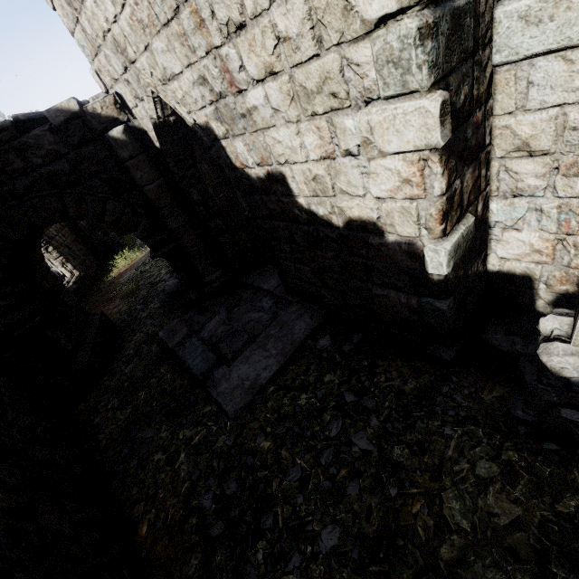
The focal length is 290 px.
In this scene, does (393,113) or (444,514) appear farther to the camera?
(444,514)

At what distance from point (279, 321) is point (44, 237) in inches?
522

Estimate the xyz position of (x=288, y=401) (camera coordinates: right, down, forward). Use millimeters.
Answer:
(-20, 1639, 4246)

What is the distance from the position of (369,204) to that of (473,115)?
109 centimetres

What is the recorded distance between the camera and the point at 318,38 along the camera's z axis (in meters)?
2.22

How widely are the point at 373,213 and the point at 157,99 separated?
3.91m

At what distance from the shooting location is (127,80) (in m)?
4.66

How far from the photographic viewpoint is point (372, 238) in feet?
10.5

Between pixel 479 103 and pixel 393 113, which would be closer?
pixel 393 113

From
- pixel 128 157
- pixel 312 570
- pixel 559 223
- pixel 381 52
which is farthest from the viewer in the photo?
pixel 128 157

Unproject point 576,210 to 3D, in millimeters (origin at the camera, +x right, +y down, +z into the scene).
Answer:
(2742, -756, 2764)

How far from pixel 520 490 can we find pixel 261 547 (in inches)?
99.3

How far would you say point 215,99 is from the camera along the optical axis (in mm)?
3508

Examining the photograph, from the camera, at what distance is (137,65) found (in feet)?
13.7

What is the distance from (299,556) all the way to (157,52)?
590 cm

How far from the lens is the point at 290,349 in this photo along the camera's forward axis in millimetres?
4883

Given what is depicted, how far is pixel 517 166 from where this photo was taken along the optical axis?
285cm

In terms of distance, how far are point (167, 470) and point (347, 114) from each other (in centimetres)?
499

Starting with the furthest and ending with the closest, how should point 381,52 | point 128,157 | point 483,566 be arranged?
1. point 128,157
2. point 483,566
3. point 381,52

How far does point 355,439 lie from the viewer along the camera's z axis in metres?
3.40

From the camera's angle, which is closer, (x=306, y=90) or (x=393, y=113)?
(x=393, y=113)

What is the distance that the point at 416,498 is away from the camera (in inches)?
109

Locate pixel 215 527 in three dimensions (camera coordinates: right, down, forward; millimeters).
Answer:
(-824, 2663, 3234)
